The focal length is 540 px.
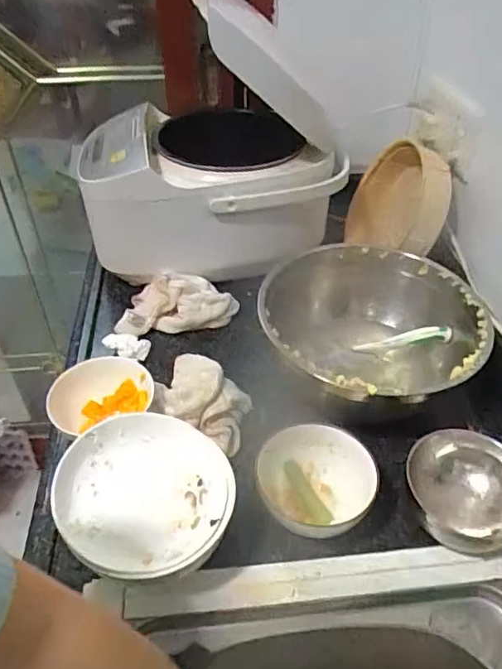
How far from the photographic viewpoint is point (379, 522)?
21.38 inches

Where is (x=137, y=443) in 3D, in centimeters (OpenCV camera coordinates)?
(-10.9, 10.4, 52.1)

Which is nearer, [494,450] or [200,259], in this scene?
[494,450]

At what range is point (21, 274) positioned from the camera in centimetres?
118.1

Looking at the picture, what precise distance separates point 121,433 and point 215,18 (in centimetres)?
46.2

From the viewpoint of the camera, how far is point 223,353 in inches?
28.57

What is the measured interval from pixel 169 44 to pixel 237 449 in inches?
27.66

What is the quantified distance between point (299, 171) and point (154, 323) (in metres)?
0.28

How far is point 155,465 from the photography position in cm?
51.4

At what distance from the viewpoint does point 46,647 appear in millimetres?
289

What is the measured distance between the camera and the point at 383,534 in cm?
53.9

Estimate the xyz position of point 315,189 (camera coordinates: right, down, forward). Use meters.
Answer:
(0.085, -0.194, 0.721)

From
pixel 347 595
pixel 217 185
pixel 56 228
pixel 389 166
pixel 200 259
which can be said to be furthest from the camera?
pixel 56 228

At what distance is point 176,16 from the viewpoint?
0.84 meters

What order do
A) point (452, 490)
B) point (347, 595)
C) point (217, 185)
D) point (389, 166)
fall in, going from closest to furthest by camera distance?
point (347, 595), point (452, 490), point (217, 185), point (389, 166)

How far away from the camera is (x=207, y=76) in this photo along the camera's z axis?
0.85 meters

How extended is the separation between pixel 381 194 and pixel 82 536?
672 millimetres

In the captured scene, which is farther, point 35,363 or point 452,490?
point 35,363

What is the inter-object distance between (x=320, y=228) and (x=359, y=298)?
4.79 inches

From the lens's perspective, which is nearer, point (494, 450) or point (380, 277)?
point (494, 450)

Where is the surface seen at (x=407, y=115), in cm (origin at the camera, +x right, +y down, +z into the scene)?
(24.6, -34.5, 85.1)

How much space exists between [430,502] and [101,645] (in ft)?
1.16

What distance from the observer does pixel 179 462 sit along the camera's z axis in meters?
0.52
